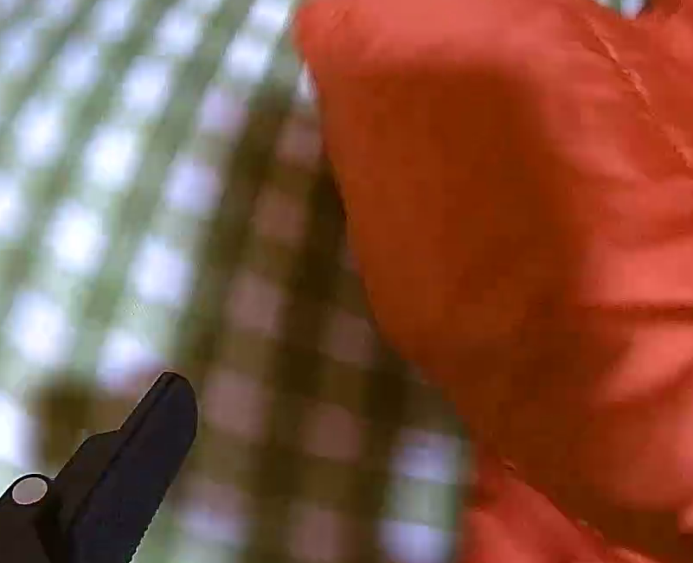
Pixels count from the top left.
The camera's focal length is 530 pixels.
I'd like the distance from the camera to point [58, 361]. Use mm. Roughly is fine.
153 mm

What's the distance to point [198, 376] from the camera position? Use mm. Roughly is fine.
164 mm

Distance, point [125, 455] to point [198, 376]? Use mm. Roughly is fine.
85 mm

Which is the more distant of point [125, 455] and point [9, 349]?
point [9, 349]

